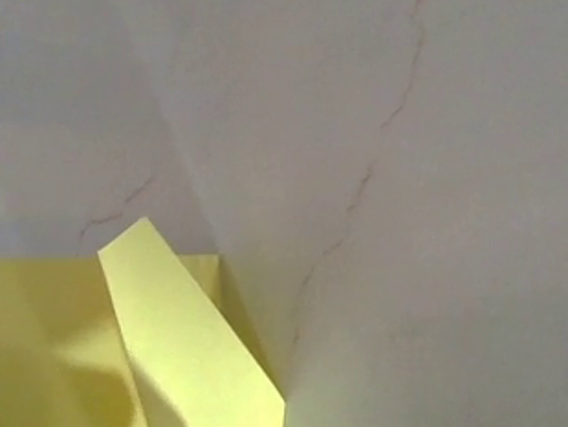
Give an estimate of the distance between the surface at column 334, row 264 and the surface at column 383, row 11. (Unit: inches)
The 3D distance between the surface at column 334, row 264 and the surface at column 383, row 11 comes to 3.2 inches.
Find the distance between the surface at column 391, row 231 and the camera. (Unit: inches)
The z-distance from the camera to the surface at column 391, row 231 is 8.9 inches.
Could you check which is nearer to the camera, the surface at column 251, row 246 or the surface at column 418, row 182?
When the surface at column 251, row 246 and the surface at column 418, row 182 are compared by distance to the camera, the closer is the surface at column 418, row 182.
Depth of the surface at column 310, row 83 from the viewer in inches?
The depth of the surface at column 310, row 83 is 9.9 inches.
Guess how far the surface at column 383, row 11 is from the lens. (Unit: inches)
Relative to the camera, the surface at column 383, row 11 sits at a depth of 9.0 inches.
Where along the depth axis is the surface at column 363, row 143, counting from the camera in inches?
From the viewpoint of this photo, the surface at column 363, row 143 is 9.3 inches away.
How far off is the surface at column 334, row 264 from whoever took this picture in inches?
From where the picture was taken, the surface at column 334, row 264 is about 9.7 inches away.
